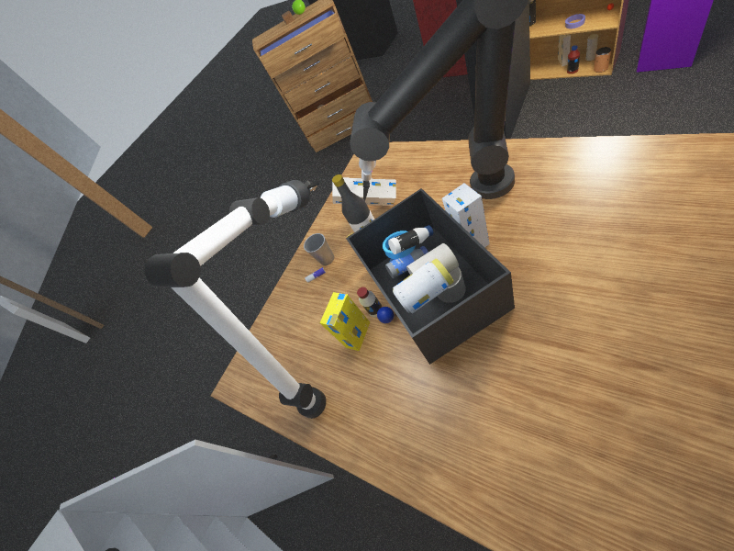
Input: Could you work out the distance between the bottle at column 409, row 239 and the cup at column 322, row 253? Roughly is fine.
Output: 343 millimetres
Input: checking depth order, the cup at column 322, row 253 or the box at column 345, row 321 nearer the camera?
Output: The box
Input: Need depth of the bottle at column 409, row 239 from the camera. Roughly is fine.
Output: 961 millimetres
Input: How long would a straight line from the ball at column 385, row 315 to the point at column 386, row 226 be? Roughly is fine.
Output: 264 millimetres
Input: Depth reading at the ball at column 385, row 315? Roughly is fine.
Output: 998 millimetres
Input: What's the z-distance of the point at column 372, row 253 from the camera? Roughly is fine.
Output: 1114 millimetres
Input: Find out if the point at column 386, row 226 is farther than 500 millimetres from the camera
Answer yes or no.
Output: Yes
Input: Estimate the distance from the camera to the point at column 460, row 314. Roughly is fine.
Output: 816 millimetres
